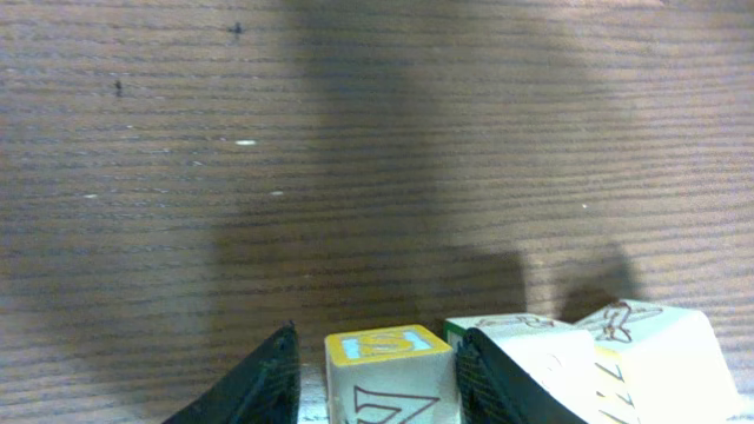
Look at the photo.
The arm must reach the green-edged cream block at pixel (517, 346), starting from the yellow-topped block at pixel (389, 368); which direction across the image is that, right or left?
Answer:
right
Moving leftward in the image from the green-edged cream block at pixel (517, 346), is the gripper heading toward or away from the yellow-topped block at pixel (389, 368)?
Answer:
toward
